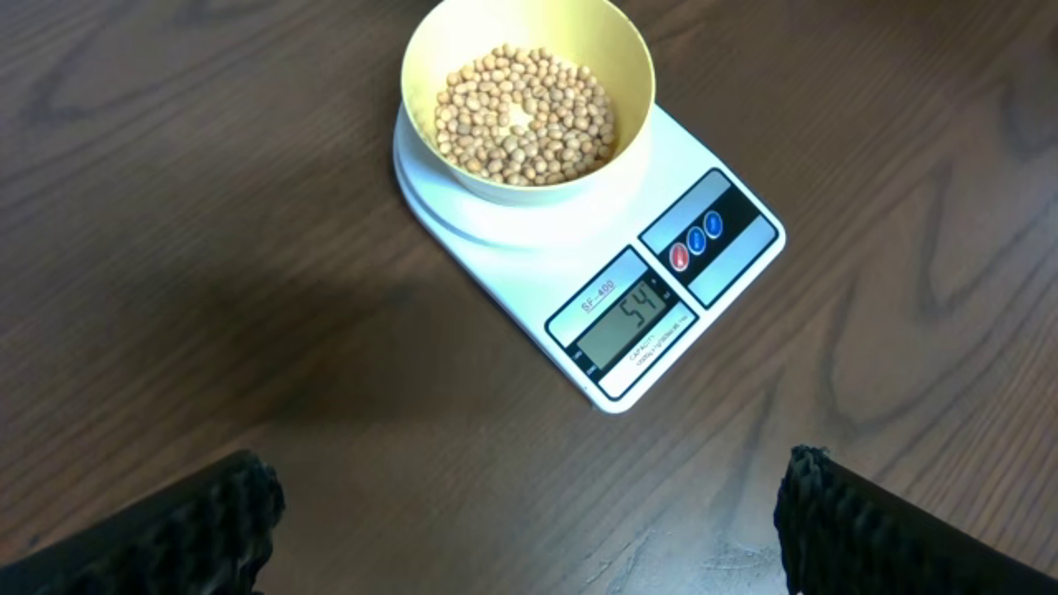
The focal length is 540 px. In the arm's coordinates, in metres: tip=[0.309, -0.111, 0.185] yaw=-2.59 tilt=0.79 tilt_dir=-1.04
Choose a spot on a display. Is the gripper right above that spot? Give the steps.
Display: pixel (633, 313)
Going straight down, the gripper lands at: (518, 486)
Gap right in the image ~ 0.060 m
Gap up in the image ~ 0.088 m
Image right, in the arm's axes = (cos(yaw), sin(yaw)) = (cos(-2.59), sin(-2.59)) = (-0.852, -0.524)
Image up, in the arm's axes = (-sin(yaw), cos(yaw)) = (0.524, -0.852)
Move = gap right * image right + gap up * image up = 0.060 * (-0.852, -0.524) + 0.088 * (0.524, -0.852) = (-0.005, -0.106) m
New position = tip + move = (0.309, -0.111) + (-0.005, -0.106) = (0.304, -0.217) m
Distance to move = sqrt((-0.005)**2 + (-0.106)**2) = 0.106 m
Lined up (within 0.02 m)? 0.106 >= 0.02, so no
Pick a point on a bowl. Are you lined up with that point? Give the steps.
Bowl: pixel (579, 27)
Going straight down, the gripper lands at: (518, 486)
Gap right in the image ~ 0.028 m
Gap up in the image ~ 0.228 m
Image right, in the arm's axes = (cos(yaw), sin(yaw)) = (cos(-2.59), sin(-2.59)) = (-0.852, -0.524)
Image up, in the arm's axes = (-sin(yaw), cos(yaw)) = (0.524, -0.852)
Move = gap right * image right + gap up * image up = 0.028 * (-0.852, -0.524) + 0.228 * (0.524, -0.852) = (0.096, -0.209) m
New position = tip + move = (0.309, -0.111) + (0.096, -0.209) = (0.405, -0.320) m
Distance to move = sqrt(0.096**2 + (-0.209)**2) = 0.230 m
Lined up (within 0.02 m)? 0.230 >= 0.02, so no
